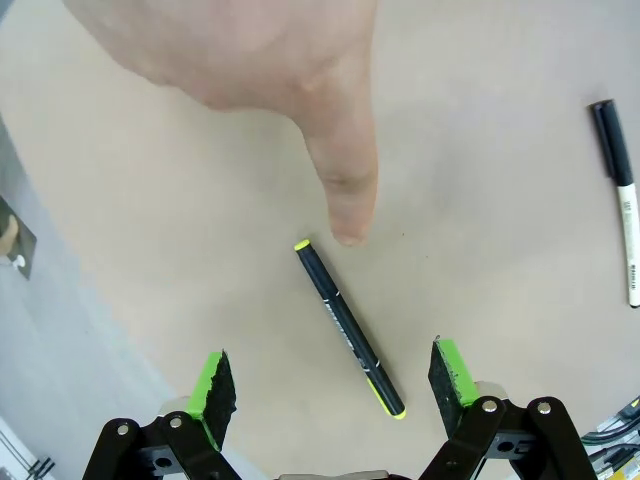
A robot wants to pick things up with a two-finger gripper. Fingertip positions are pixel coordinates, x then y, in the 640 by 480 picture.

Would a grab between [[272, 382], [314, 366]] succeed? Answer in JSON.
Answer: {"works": false, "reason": "misses"}

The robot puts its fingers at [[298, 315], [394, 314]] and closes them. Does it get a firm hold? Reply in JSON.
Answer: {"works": true}

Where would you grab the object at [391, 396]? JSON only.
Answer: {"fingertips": [[333, 346], [383, 327]]}

